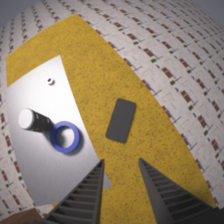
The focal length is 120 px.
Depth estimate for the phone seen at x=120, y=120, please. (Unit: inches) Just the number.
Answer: 15.7
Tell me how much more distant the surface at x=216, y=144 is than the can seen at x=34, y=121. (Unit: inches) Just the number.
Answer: 30.7
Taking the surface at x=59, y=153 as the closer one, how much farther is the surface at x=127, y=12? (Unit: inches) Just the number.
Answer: 51.7
